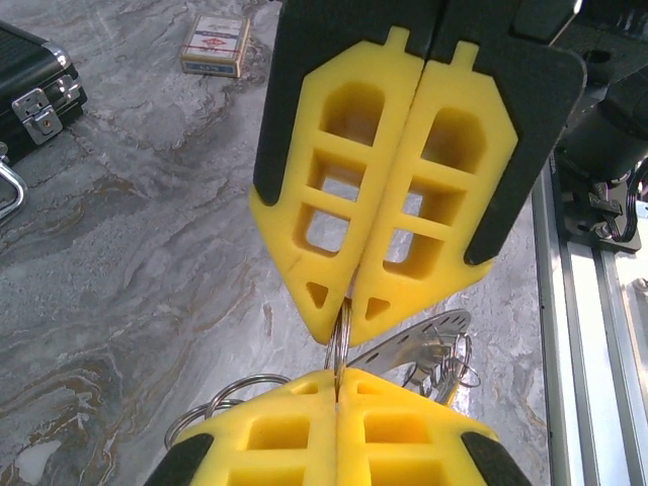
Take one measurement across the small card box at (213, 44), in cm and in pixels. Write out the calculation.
Real size ≈ 6.3 cm
Endpoints: (185, 41), (246, 48)
Size in the image = sqrt((246 - 185)^2 + (48 - 41)^2) = 61 px
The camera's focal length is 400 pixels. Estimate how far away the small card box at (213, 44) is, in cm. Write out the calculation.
Distance from the camera = focal length * real size / size in the image = 400 * 6.3 / 61 = 41.3 cm
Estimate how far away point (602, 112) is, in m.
0.34
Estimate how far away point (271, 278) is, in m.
0.29
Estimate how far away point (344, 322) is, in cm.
8.7
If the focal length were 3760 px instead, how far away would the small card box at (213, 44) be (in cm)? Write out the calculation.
Distance from the camera = focal length * real size / size in the image = 3760 * 6.3 / 61 = 388.3 cm
